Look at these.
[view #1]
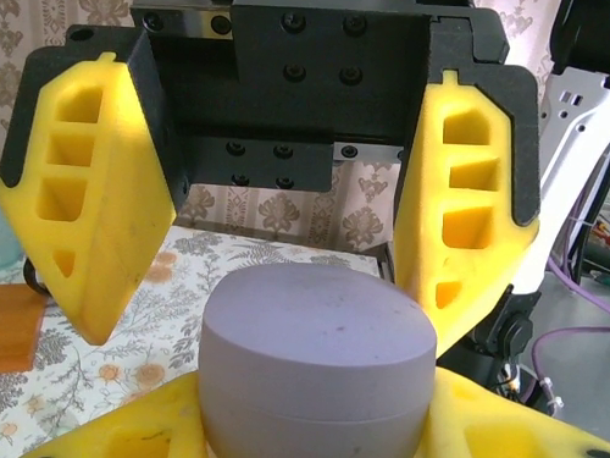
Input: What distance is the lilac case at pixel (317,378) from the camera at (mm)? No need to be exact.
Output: 62 millimeters.
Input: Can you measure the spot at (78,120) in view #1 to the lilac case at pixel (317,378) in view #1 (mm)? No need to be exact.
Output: About 90 millimeters apart.
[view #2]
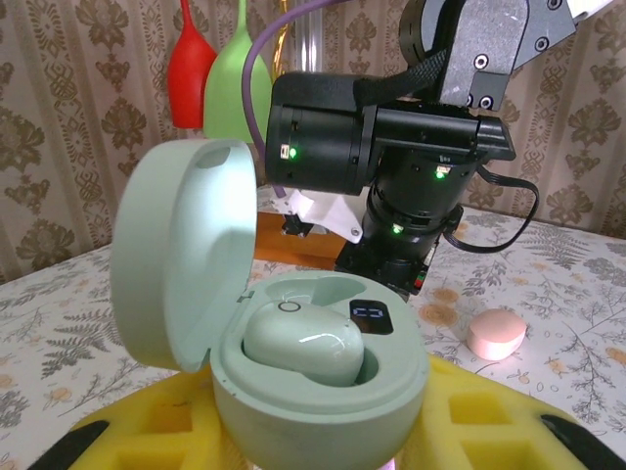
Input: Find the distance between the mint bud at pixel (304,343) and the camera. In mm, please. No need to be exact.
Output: Around 61 millimeters.
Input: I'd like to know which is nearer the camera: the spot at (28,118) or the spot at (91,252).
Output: Looks like the spot at (28,118).
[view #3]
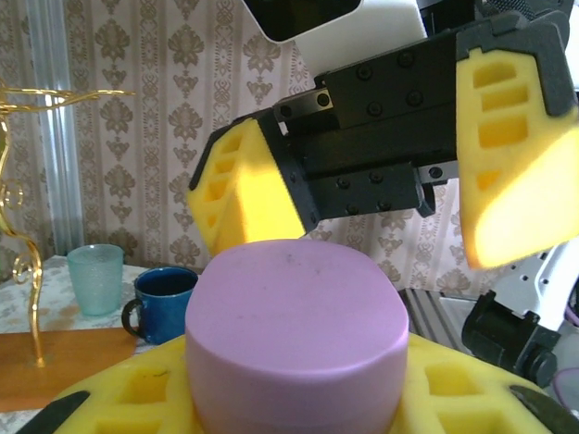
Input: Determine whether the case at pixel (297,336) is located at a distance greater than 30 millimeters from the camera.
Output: Yes.
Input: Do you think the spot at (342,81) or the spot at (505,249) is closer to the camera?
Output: Should be the spot at (505,249).
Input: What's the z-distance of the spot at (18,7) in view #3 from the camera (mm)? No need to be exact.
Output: 618 millimeters or so.
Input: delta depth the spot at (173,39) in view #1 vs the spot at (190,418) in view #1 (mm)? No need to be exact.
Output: 69 millimeters more distance.
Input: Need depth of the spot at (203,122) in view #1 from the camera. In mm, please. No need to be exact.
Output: 155 millimeters, roughly.
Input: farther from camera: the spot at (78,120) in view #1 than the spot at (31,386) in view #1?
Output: No.
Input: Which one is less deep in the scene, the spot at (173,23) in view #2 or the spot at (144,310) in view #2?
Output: The spot at (144,310) in view #2 is nearer the lens.
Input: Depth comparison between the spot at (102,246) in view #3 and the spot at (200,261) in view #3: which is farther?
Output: The spot at (200,261) in view #3 is the farther one.
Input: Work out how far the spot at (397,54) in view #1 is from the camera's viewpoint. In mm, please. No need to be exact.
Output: The camera is 127 millimeters from the spot at (397,54) in view #1.
